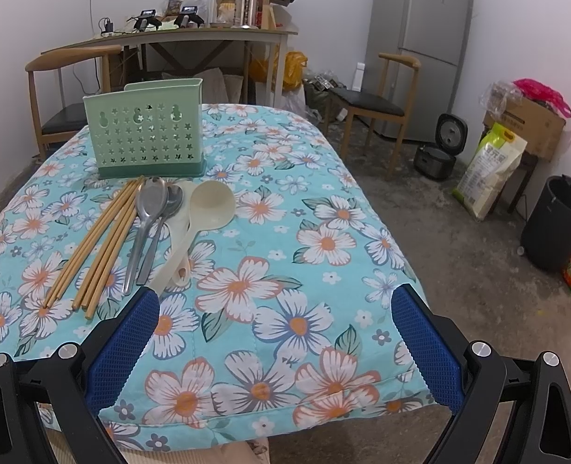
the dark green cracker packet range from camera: dark green cracker packet not visible
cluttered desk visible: yes
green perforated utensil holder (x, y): column 149, row 135
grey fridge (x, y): column 418, row 40
